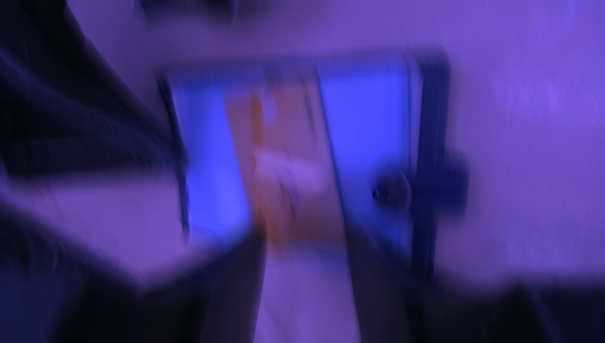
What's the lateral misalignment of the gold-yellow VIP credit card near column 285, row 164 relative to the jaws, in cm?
0.9 cm left.
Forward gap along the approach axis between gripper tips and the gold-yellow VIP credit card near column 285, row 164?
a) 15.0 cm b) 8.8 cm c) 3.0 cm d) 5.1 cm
c)
